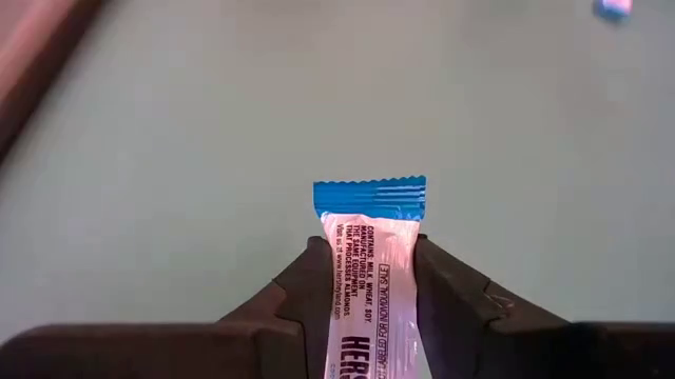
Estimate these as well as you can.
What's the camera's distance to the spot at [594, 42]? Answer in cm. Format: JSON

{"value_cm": 33.0}

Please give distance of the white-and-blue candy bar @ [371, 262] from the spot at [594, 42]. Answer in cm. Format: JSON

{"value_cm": 37.6}

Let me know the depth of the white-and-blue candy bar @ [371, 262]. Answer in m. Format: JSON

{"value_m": 0.093}

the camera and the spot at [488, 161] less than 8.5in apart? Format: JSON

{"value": false}

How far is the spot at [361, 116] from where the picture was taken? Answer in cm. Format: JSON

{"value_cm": 27.0}

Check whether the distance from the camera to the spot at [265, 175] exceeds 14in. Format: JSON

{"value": false}

